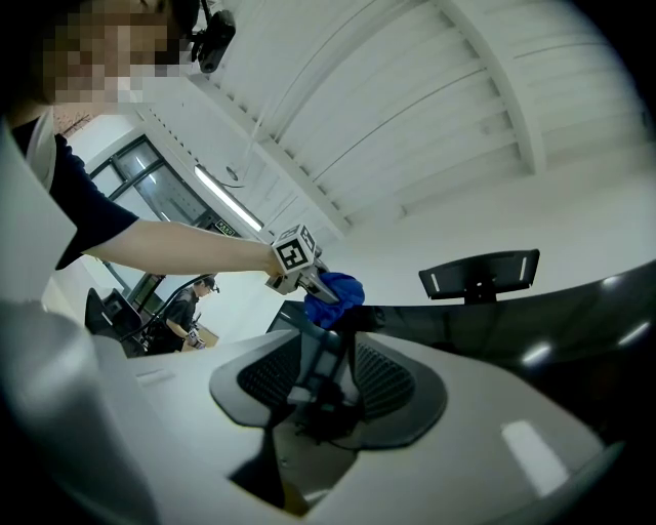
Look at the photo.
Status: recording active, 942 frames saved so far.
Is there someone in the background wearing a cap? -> Yes, there is.
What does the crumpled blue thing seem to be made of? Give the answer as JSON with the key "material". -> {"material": "fabric"}
I want to know how far the point at (278, 203) is from the camera. Measure in m. -> ~2.03 metres
For the cloth near (338, 290) and the point at (246, 295), which is farther from the camera? -> the point at (246, 295)
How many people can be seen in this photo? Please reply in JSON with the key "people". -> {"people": 2}
what depth is the point at (254, 234) at
Measure in m. -> ~2.62 metres
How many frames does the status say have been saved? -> The status says 942 frames have been saved.
